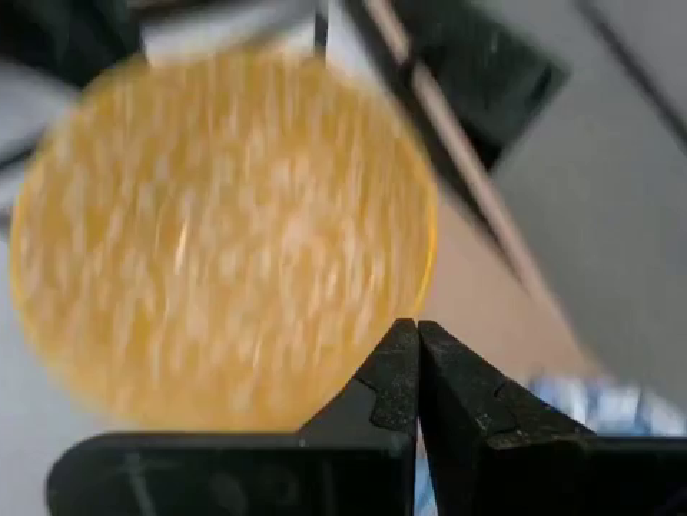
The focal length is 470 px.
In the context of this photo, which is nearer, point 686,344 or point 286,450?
point 286,450

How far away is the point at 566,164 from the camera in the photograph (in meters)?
1.513

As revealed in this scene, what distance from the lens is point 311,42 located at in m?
0.490

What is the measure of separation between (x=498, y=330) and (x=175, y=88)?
194 millimetres

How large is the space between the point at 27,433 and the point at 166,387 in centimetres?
29.5

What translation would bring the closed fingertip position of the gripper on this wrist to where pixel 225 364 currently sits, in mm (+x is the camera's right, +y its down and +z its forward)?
(-52, 13, 34)

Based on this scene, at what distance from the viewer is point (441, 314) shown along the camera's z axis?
0.819 ft

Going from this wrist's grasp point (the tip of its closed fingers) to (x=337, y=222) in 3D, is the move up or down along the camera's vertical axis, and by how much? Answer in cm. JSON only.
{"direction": "up", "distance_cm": 3.1}

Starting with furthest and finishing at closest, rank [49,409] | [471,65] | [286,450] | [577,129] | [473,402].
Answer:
[577,129] → [471,65] → [49,409] → [473,402] → [286,450]

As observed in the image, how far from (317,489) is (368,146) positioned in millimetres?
144

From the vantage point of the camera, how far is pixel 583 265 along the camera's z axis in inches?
54.36

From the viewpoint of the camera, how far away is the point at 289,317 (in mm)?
147

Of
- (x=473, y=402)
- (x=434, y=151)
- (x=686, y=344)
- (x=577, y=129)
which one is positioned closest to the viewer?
(x=473, y=402)

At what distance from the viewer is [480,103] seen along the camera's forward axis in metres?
0.825

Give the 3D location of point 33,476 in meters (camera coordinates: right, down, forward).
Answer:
(-0.224, 0.158, 0.344)

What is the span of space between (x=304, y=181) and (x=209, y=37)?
394 mm

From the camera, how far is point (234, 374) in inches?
5.57

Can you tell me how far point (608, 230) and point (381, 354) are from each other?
1600mm

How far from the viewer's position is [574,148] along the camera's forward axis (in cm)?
154.2

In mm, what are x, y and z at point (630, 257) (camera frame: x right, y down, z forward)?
(908, -2, 1406)

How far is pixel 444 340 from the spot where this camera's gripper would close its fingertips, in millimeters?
17

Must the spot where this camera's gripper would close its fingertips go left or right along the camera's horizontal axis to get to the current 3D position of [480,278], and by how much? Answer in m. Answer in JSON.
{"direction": "right", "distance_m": 0.061}

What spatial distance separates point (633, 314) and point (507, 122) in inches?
34.69

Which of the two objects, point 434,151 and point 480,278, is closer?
point 480,278

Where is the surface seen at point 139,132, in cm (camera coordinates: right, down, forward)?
(-7.0, -4.3, 16.3)

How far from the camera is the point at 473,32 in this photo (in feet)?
2.890

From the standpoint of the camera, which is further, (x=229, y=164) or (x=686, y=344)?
(x=686, y=344)
